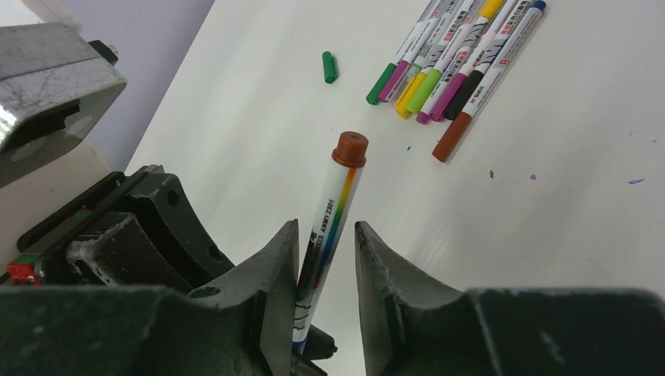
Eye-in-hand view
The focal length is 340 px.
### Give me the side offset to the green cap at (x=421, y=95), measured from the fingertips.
Right by 79 mm.

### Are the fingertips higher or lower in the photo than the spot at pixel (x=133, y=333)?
Higher.

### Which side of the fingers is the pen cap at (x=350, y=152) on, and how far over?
Right by 7 mm.

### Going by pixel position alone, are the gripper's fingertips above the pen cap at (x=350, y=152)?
No.

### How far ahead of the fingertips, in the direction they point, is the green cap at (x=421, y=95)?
163 mm.

